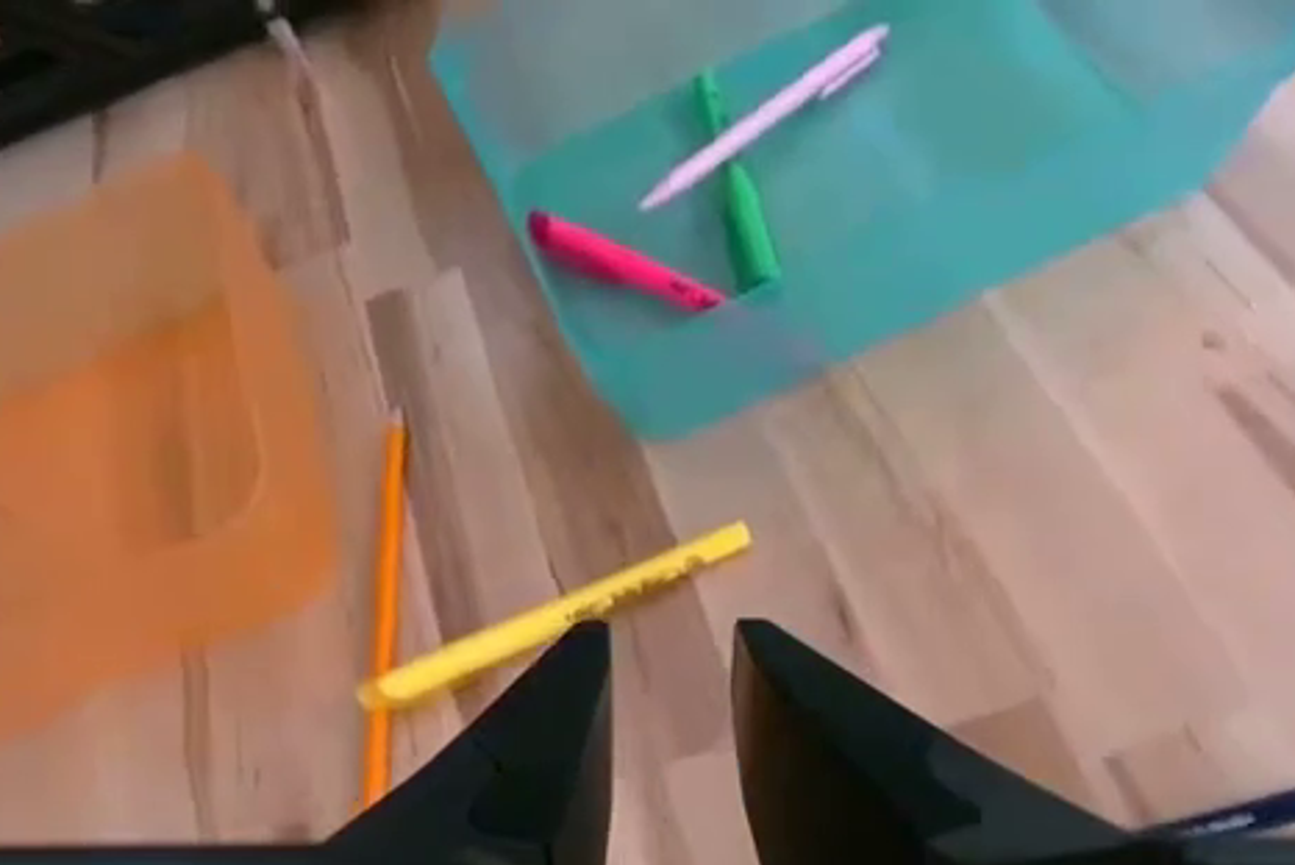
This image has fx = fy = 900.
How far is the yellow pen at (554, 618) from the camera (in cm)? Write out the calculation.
Physical size ≈ 13.8 cm
Endpoints: (364, 703), (748, 532)
Size in the image = √((748 − 364)² + (703 − 532)²) = 420 px
Distance from the camera = focal length × physical size ÷ size in the image = 900 × 13.8 ÷ 420 = 29.6 cm
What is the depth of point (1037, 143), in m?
0.35
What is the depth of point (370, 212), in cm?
42.0
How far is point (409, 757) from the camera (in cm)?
29.5
